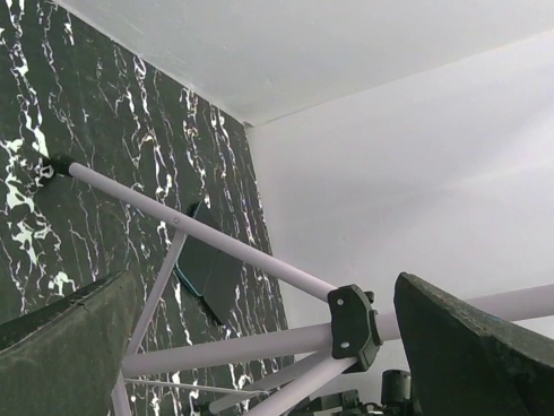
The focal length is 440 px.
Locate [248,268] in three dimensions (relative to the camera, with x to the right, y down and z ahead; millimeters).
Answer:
(-52, 110, 800)

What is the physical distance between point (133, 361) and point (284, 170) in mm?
669

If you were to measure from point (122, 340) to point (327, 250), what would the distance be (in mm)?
810

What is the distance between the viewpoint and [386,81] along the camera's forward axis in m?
0.926

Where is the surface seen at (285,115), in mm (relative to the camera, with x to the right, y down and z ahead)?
(19, -205, 1000)

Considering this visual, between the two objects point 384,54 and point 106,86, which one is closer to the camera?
point 106,86

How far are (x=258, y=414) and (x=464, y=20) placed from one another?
724 mm

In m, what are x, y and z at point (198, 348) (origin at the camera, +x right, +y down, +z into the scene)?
(-0.064, 0.114, 0.353)

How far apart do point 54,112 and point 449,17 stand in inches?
24.29

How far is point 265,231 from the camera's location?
36.99 inches

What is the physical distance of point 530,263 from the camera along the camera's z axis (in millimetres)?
785

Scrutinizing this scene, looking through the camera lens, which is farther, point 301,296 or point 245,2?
point 301,296

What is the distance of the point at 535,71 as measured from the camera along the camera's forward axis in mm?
827

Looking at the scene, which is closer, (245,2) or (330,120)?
(245,2)

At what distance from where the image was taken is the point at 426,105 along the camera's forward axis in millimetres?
893

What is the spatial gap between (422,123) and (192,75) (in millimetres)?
458

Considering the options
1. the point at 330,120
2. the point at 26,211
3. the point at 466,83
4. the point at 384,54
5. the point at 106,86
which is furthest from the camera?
the point at 330,120

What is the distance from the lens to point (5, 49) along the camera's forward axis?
41.4 centimetres

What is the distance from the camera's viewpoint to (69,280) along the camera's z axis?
0.410 m

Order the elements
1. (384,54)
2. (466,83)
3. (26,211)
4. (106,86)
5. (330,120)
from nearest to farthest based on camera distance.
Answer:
(26,211) < (106,86) < (384,54) < (466,83) < (330,120)

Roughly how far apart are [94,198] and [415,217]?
0.616 metres

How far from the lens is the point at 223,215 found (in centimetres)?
76.7

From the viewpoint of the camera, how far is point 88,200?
465mm
